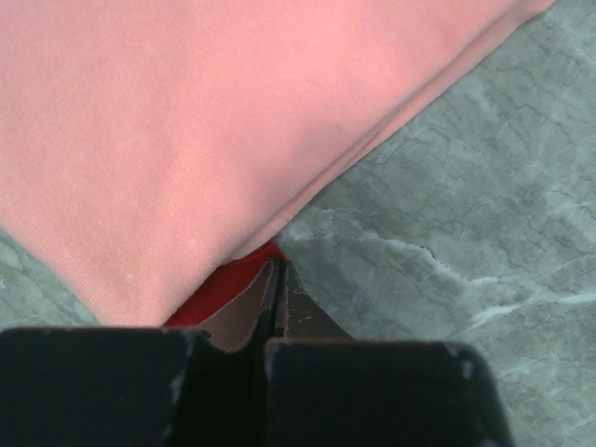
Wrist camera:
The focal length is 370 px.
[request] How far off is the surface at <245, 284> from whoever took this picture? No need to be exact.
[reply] Close to 15cm.
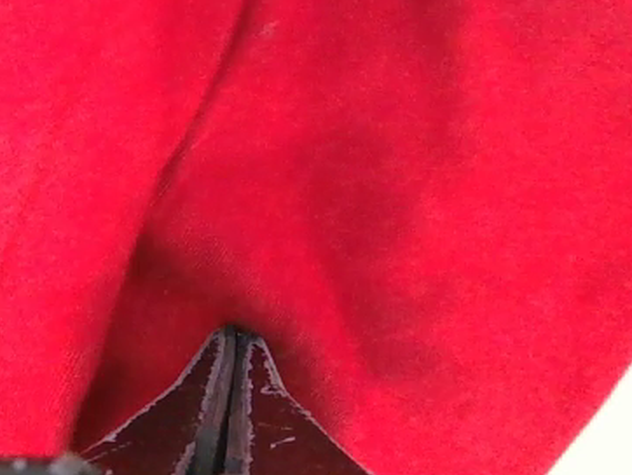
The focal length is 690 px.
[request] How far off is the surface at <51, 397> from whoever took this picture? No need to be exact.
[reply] Close to 14cm.
